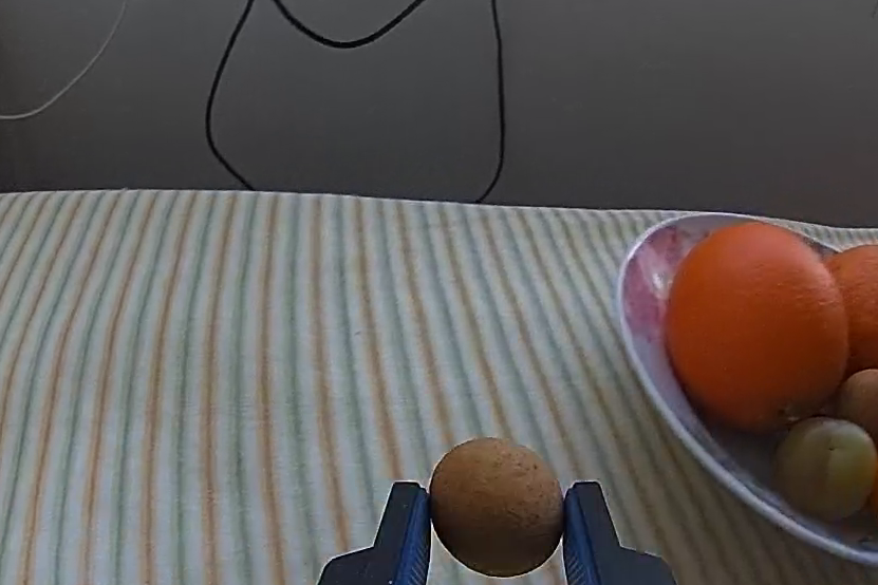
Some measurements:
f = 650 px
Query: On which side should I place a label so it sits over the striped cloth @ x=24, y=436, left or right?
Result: Left
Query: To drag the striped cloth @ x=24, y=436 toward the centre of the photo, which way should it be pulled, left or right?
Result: Right
